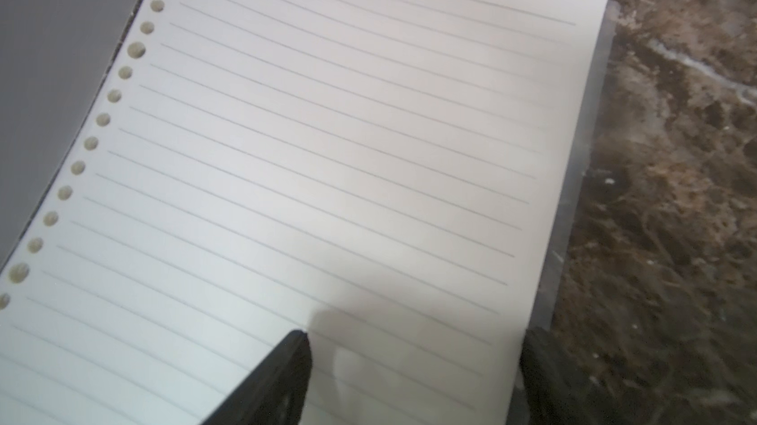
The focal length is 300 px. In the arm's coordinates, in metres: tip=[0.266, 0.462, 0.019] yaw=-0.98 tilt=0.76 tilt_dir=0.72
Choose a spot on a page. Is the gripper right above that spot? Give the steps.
Page: at (310, 173)
Spot straight below the gripper: (416, 343)
Error right in the image ≈ -0.039 m
Error up in the image ≈ 0.051 m
Image right, in the arm's axes = (cos(yaw), sin(yaw)) = (cos(-0.98), sin(-0.98)) = (0.557, -0.830)
Image up, in the arm's axes = (-sin(yaw), cos(yaw)) = (0.830, 0.557)
Move = error right × image right + error up × image up = -0.039 × (0.557, -0.830) + 0.051 × (0.830, 0.557) = (0.021, 0.061) m
Target = tip + move = (0.266, 0.462) + (0.021, 0.061) = (0.287, 0.523) m
Length of the move = √(0.021² + 0.061²) = 0.065 m
Lined up (within 0.02 m)? 0.065 ≥ 0.02, so no
